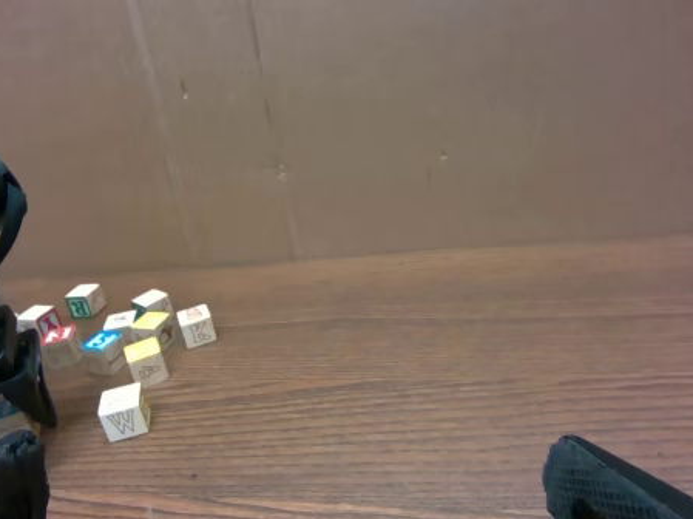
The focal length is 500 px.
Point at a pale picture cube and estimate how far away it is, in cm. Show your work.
Pixel: (87, 295)
Edges: (67, 301), (105, 301)
Size in pixels = 105 - 67 = 38 px
Physical size ≈ 4.3 cm
Distance = focal length · physical size / size in pixels = 500 · 4.3 / 38 = 56.6 cm
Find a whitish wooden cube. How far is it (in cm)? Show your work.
Pixel: (124, 410)
Edges: (117, 389), (131, 436)
Size in pixels = √((131 - 117)² + (436 - 389)²) = 49 px
Physical size ≈ 3.8 cm
Distance = focal length · physical size / size in pixels = 500 · 3.8 / 49 = 38.8 cm
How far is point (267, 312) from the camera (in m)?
0.542
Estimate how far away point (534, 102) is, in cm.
52.9
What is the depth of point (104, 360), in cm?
47.0
